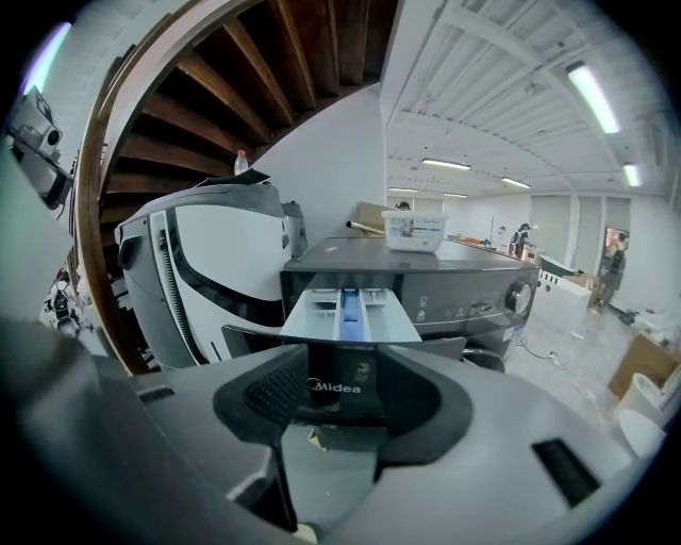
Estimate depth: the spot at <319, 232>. 163.8cm
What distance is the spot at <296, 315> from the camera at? 17.6cm
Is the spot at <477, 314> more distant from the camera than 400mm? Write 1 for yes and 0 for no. 0
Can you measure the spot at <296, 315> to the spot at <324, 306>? 8.9cm
